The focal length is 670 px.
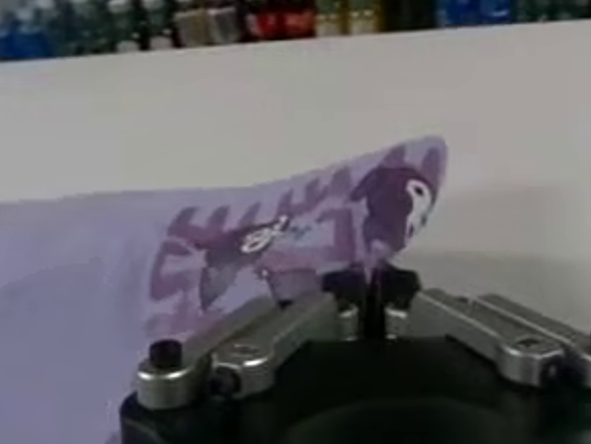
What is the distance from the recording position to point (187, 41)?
142.9 cm

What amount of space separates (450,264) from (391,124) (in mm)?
133

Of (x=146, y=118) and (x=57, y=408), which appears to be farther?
(x=146, y=118)

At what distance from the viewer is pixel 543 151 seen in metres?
0.369

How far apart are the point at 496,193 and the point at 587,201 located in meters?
0.047

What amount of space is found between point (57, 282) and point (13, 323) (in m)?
0.027

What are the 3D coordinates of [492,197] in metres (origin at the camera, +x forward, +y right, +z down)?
(0.347, 0.105, -0.013)

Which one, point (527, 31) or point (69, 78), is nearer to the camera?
point (527, 31)

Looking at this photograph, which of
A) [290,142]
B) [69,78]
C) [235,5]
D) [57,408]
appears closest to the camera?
[57,408]

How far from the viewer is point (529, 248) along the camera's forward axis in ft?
1.028

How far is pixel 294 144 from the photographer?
1.398ft

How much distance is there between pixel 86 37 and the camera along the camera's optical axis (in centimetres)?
147.2

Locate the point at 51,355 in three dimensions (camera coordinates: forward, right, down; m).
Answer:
(0.326, -0.109, 0.060)

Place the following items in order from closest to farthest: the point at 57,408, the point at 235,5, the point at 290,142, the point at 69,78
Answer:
the point at 57,408
the point at 290,142
the point at 69,78
the point at 235,5

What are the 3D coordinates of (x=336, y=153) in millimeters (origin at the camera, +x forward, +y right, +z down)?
(409, 26, -42)

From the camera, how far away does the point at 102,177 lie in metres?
0.439

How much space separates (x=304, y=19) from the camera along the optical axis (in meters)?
1.346

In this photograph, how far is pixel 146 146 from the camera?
457 millimetres

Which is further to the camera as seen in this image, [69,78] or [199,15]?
[199,15]

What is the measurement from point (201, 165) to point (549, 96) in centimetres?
22.5

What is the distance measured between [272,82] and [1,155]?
0.627ft

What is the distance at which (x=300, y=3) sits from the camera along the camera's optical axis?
4.367ft

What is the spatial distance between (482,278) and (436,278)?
0.022 meters
